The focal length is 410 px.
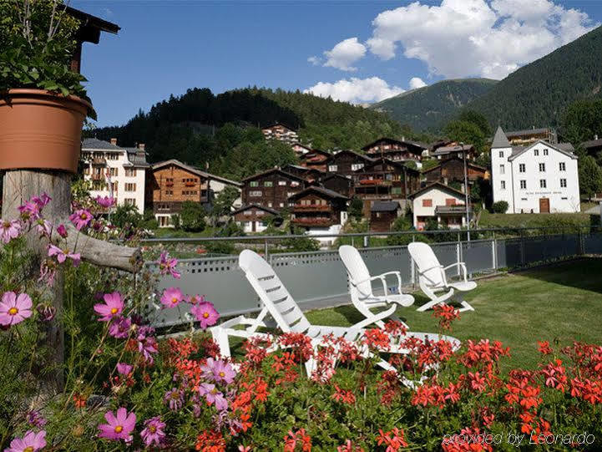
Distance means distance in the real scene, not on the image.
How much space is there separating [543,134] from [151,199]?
69.0 m

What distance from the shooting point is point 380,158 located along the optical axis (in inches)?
2271

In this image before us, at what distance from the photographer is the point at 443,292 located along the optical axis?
7771 millimetres

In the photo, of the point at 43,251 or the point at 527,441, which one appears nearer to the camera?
the point at 527,441

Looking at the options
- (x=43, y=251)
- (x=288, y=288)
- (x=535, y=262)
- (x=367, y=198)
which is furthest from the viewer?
(x=367, y=198)

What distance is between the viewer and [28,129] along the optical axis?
1.88 m

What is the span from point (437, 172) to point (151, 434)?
202ft

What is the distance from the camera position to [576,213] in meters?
42.9

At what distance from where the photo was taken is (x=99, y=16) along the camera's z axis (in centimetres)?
1023

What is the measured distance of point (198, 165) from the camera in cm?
7621

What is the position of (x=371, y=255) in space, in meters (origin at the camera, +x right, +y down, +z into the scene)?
(1.31, 0.54, 7.56)

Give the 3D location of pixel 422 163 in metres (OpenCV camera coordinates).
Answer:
(21.00, -10.79, 70.29)

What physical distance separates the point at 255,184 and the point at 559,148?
39504mm

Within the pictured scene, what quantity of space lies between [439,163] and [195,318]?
63.4 m

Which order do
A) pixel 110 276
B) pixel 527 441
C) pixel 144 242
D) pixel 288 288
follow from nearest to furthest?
pixel 527 441
pixel 110 276
pixel 144 242
pixel 288 288

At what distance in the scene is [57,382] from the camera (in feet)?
5.94

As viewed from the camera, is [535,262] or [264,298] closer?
[264,298]

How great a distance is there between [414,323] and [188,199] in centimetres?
5442

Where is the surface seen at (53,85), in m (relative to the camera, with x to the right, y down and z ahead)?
(-1.13, -0.64, 1.85)

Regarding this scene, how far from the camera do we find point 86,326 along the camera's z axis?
83.5 inches

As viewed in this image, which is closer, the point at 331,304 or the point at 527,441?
the point at 527,441

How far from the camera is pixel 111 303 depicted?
1307mm

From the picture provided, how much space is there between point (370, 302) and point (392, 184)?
5179 cm
